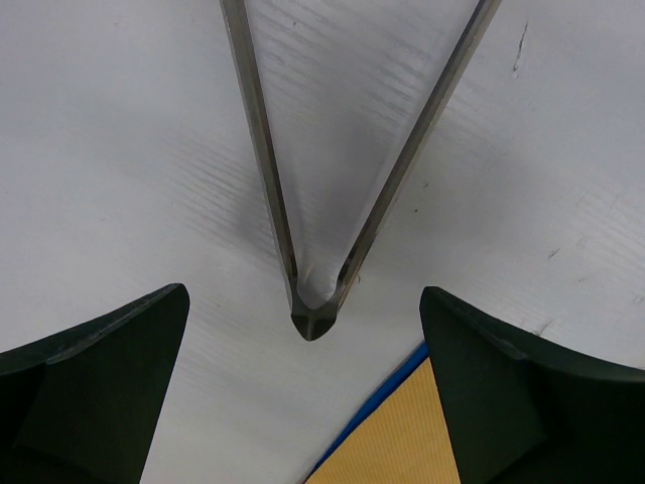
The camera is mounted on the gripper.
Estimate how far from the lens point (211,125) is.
0.166 m

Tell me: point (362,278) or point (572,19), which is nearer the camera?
point (572,19)

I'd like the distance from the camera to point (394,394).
0.216 m

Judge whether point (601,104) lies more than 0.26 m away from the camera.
no

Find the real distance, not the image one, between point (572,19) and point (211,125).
0.144 m

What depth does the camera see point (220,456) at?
0.250 m

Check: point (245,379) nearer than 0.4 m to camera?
yes

